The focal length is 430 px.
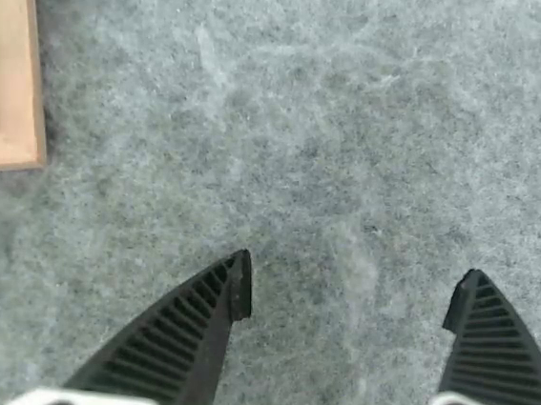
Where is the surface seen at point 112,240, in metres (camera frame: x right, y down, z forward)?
(-0.048, 0.012, 0.133)

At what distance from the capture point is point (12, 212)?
0.416ft

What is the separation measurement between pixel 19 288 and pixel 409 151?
0.136m

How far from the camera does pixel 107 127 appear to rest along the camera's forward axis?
0.446ft

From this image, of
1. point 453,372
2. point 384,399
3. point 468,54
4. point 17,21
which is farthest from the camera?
point 468,54

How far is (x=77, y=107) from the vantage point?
135mm

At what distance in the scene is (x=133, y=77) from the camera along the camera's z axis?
14.0 centimetres

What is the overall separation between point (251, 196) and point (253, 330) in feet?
0.142

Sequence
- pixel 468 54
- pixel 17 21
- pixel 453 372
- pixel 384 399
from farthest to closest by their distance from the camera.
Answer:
pixel 468 54
pixel 384 399
pixel 17 21
pixel 453 372

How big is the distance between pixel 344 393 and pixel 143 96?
0.388 feet

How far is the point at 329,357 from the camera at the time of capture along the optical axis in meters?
0.145

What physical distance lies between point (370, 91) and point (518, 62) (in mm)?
71

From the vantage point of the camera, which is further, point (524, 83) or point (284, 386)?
point (524, 83)

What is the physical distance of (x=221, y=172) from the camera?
14.3 cm

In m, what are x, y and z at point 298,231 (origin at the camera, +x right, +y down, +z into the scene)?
(0.009, 0.010, 0.147)

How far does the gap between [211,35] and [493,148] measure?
11.7 centimetres

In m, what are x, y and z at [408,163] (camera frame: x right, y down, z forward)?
(0.052, -0.015, 0.160)

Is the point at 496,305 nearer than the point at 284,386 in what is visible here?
Yes

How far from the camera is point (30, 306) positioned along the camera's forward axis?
12.6cm

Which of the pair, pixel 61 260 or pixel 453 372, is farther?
pixel 61 260

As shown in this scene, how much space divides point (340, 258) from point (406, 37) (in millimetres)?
90

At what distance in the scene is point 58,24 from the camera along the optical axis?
0.447ft

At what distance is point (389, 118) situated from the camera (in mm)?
160
